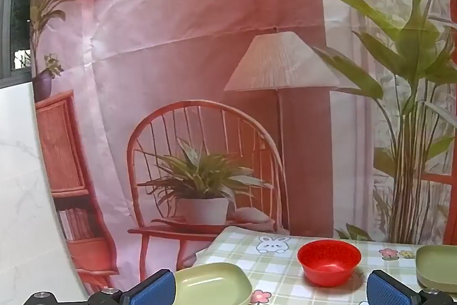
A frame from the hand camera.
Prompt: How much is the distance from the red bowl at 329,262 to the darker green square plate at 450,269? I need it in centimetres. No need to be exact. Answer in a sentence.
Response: Measured point to point, the red bowl at 329,262 and the darker green square plate at 450,269 are 26 centimetres apart.

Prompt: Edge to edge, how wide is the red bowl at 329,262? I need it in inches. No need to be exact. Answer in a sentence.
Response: The true width of the red bowl at 329,262 is 4 inches.

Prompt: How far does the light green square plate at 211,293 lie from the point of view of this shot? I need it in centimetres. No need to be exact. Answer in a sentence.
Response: From where the picture was taken, the light green square plate at 211,293 is about 55 centimetres away.

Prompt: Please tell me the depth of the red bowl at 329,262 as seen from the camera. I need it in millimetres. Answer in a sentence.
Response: The red bowl at 329,262 is at a depth of 613 millimetres.

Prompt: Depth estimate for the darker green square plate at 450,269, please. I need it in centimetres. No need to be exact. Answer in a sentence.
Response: In camera coordinates, the darker green square plate at 450,269 has a depth of 55 centimetres.

